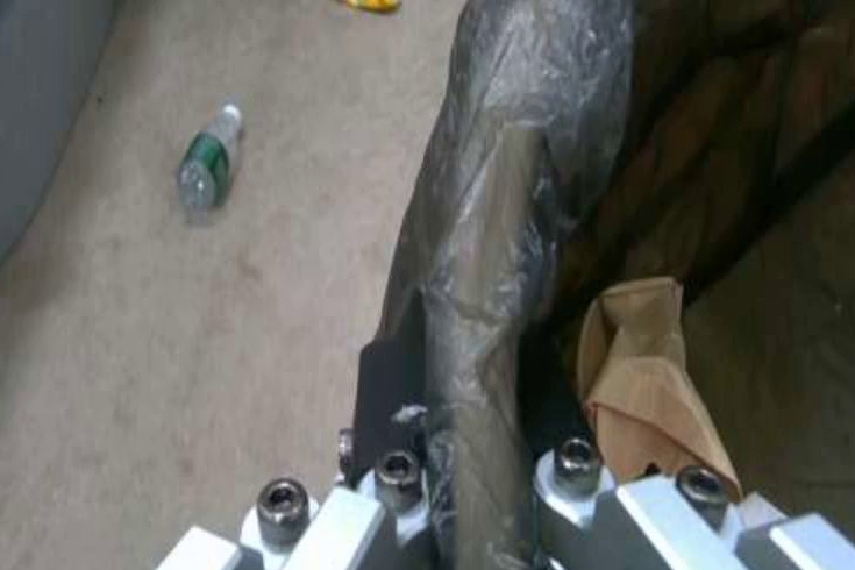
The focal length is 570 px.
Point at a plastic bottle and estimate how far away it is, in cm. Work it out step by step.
Position in the image: (206, 170)
Endpoints: (185, 156), (232, 167)
Size in pixels = sqrt((232 - 185)^2 + (167 - 156)^2) = 48 px
Real size ≈ 6.4 cm
Depth = focal length * real size / size in pixels = 570 * 6.4 / 48 = 76.0 cm
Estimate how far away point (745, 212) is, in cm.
22.6
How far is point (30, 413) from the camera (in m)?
0.641
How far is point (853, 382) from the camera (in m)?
0.220
